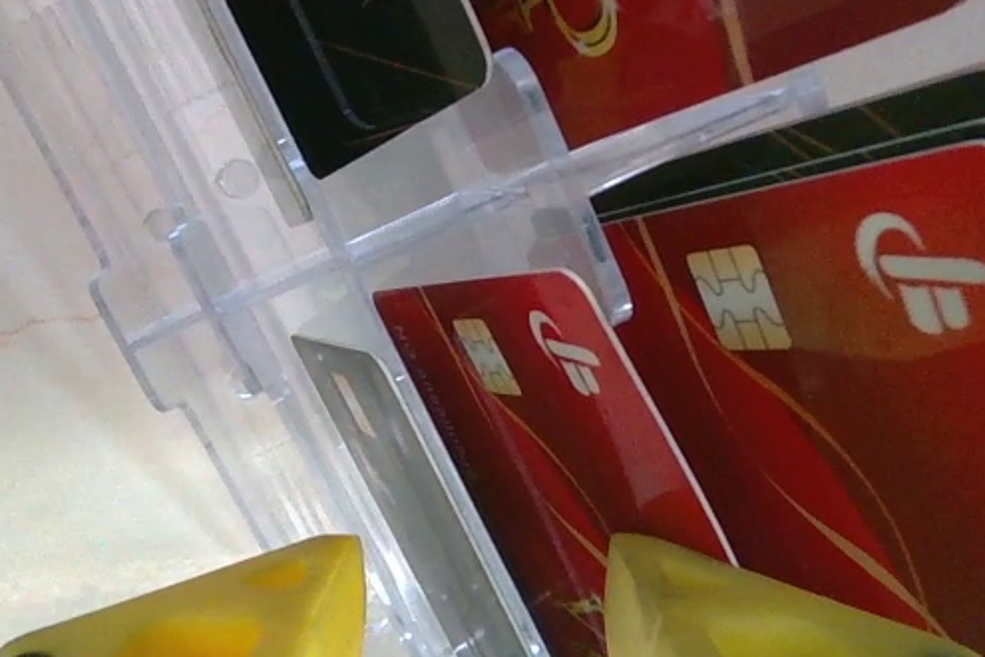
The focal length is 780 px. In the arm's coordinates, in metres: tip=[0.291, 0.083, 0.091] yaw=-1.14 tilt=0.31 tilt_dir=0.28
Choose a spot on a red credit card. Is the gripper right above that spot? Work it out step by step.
Red credit card: at (540, 417)
Spot straight below the gripper: (470, 391)
Offset right in the picture ≈ 0.007 m
Offset up in the picture ≈ 0.018 m (as if seen from straight overhead; perspective puts the point's pixel below the landing spot)
Picture right, in the arm's axes = (cos(yaw), sin(yaw)) = (cos(-1.14), sin(-1.14)) = (0.418, -0.909)
Picture up, in the arm's axes = (-sin(yaw), cos(yaw)) = (0.909, 0.418)
Move = offset right · picture right + offset up · picture up = 0.007 · (0.418, -0.909) + 0.018 · (0.909, 0.418) = (0.019, 0.001) m
New position = tip + move = (0.291, 0.083) + (0.019, 0.001) = (0.310, 0.084) m
Length of the move = √(0.019² + 0.001²) = 0.019 m
Lined up (within 0.02 m)? 0.019 < 0.02, so yes
